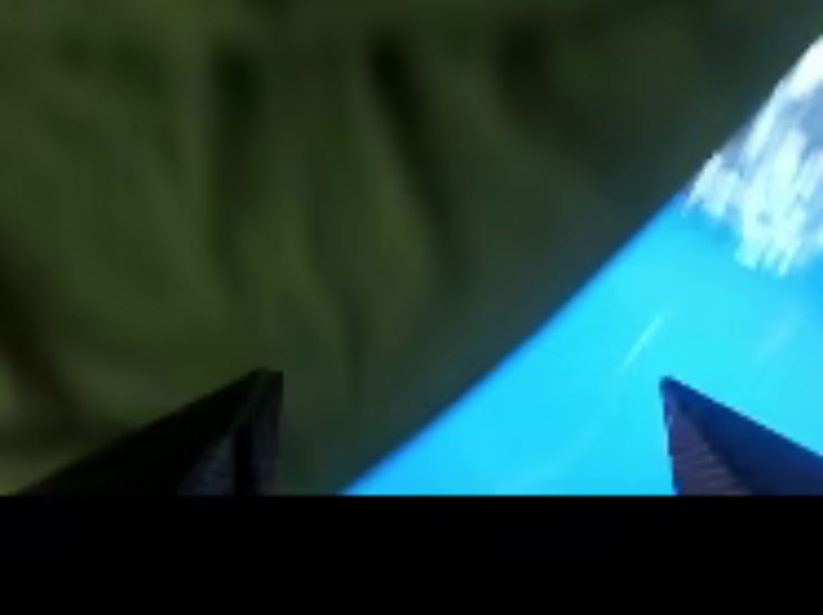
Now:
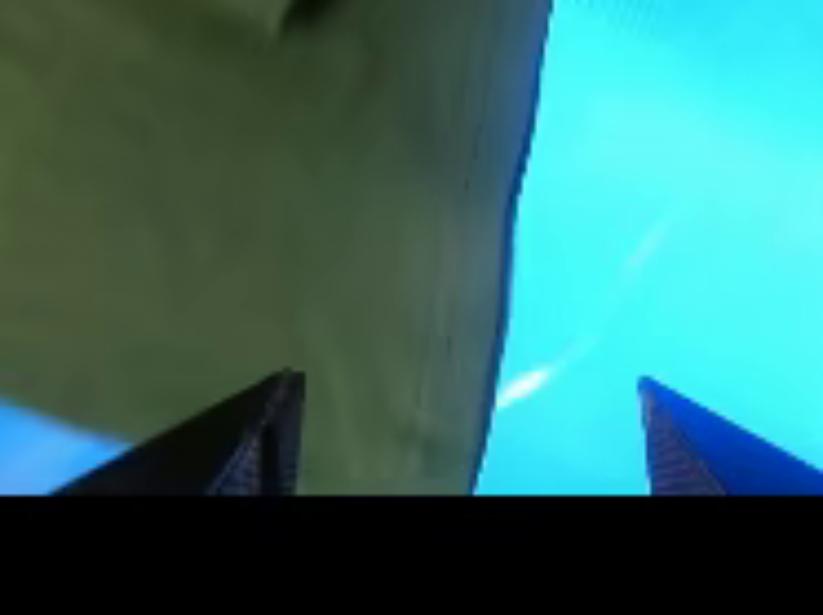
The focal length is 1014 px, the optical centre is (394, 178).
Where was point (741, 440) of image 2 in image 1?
on the gripper
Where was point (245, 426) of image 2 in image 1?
on the gripper
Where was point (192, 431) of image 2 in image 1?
on the gripper
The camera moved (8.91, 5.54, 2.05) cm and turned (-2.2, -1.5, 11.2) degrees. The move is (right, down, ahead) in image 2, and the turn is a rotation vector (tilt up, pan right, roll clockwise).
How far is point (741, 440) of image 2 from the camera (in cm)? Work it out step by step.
Same point in image 1: it moves with the camera, so can't triangulate
Depth by eye ≈ 15.6 cm
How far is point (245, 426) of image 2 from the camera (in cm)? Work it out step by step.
Same point in image 1: it moves with the camera, so can't triangulate
Depth by eye ≈ 16.0 cm
